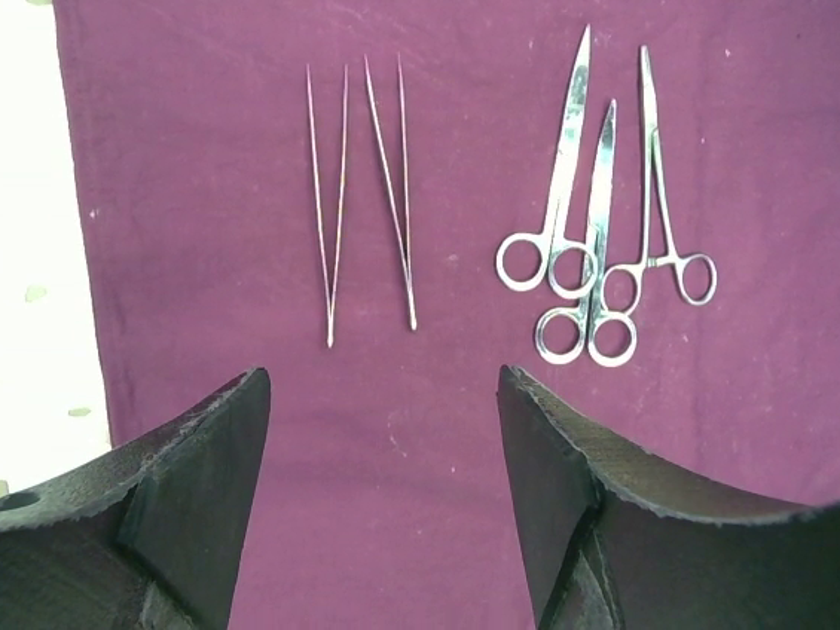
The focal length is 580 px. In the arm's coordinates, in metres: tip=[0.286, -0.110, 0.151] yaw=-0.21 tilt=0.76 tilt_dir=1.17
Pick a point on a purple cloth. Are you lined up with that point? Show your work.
Purple cloth: pixel (194, 21)
Where the gripper would land if it went straight down: (346, 301)
Error right in the picture: about -0.066 m
Error up in the picture: about 0.125 m
Picture right, in the arm's axes = (cos(yaw), sin(yaw)) = (cos(-0.21), sin(-0.21)) = (0.978, -0.208)
Picture up, in the arm's axes = (-sin(yaw), cos(yaw)) = (0.208, 0.978)
Move = error right * picture right + error up * picture up = -0.066 * (0.978, -0.208) + 0.125 * (0.208, 0.978) = (-0.039, 0.136) m
New position = tip + move = (0.286, -0.110) + (-0.039, 0.136) = (0.247, 0.026) m
Length of the move = sqrt((-0.039)^2 + 0.136^2) = 0.141 m
Lined up (within 0.02 m)? 0.141 >= 0.02, so no
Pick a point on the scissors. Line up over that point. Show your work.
Scissors: pixel (550, 242)
Where the gripper would land if it went straight down: (346, 301)
Error right in the picture: about 0.105 m
Error up in the picture: about 0.027 m
Picture right, in the arm's axes = (cos(yaw), sin(yaw)) = (cos(-0.21), sin(-0.21)) = (0.978, -0.208)
Picture up, in the arm's axes = (-sin(yaw), cos(yaw)) = (0.208, 0.978)
Move = error right * picture right + error up * picture up = 0.105 * (0.978, -0.208) + 0.027 * (0.208, 0.978) = (0.108, 0.005) m
New position = tip + move = (0.286, -0.110) + (0.108, 0.005) = (0.394, -0.105) m
Length of the move = sqrt(0.108^2 + 0.005^2) = 0.108 m
Lined up to begin with (within 0.02 m)? 0.108 >= 0.02, so no
